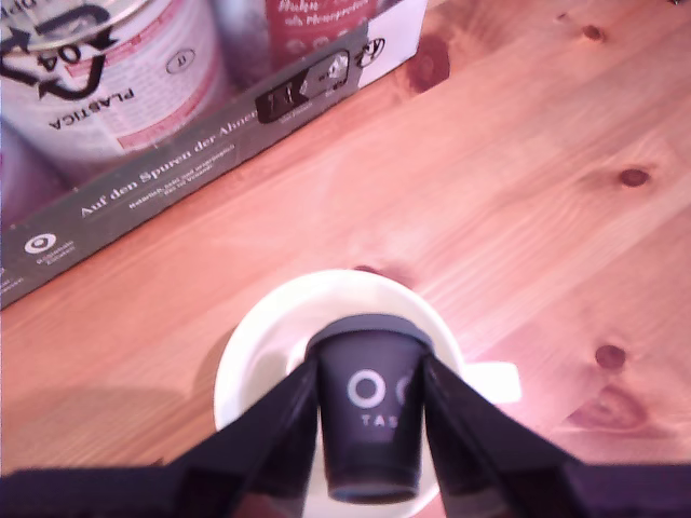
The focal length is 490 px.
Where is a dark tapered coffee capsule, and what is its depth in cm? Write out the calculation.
Position in the image: (370, 355)
Edge pixels: (321, 409), (421, 409)
Size in the image = 421 - 321 = 100 px
True size ≈ 2.4 cm
Distance from the camera = focal length × true size / size in the image = 490 × 2.4 / 100 = 11.8 cm
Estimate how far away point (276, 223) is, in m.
0.258
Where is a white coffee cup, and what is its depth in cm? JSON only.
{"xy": [265, 348], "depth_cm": 17.6}
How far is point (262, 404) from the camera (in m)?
0.103
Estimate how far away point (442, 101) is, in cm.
28.6
